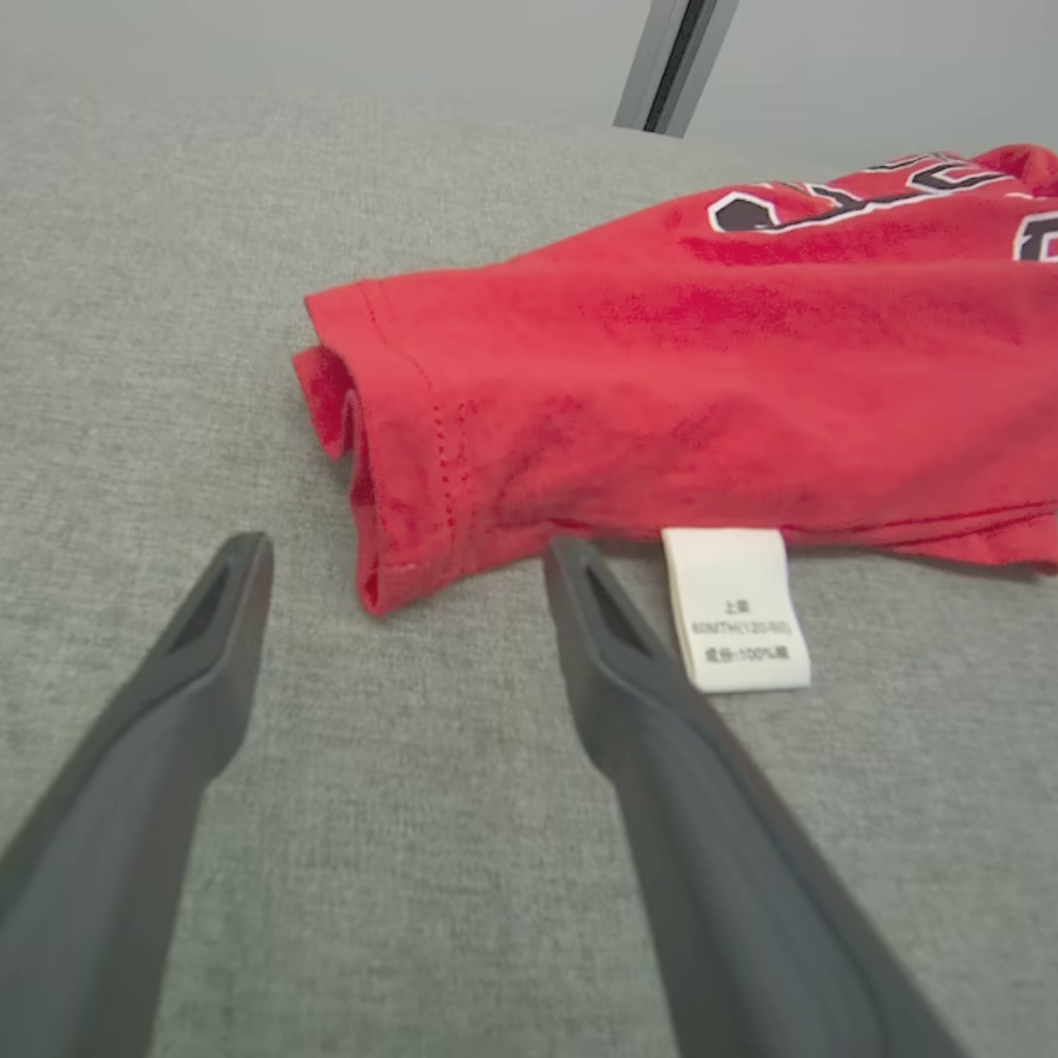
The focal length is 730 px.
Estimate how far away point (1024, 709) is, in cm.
14.3
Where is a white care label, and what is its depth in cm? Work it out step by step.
Pixel: (735, 607)
Opposite edges: (722, 529), (751, 693)
Span in the image = sqrt((751 - 722)**2 + (693 - 529)**2) = 167 px
Actual span ~ 3.2 cm
Depth = focal length * actual span / span in the image = 730 * 3.2 / 167 = 14.0 cm
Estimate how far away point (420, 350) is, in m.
0.149
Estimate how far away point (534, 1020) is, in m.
0.100
